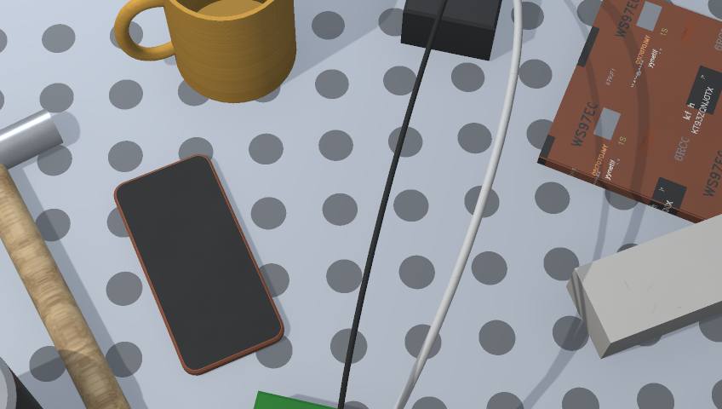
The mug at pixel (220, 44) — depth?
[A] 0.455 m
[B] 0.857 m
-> [B]
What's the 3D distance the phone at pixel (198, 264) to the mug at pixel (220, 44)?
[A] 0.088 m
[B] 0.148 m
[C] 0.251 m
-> [B]
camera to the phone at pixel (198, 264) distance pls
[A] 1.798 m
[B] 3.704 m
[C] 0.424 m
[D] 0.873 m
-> [D]
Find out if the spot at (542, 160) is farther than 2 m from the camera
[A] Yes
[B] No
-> [B]
